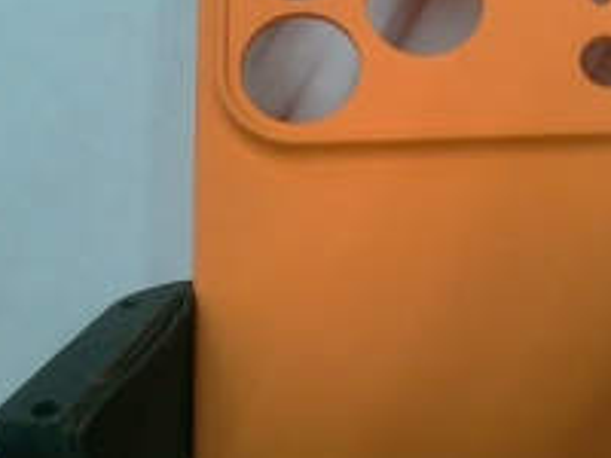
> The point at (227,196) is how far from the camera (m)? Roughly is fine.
0.09 m
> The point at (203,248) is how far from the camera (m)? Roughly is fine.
0.09 m
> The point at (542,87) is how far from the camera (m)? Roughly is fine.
0.08 m
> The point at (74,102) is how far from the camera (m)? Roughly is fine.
0.12 m
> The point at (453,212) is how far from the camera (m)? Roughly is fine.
0.08 m
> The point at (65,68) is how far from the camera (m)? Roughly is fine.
0.12 m
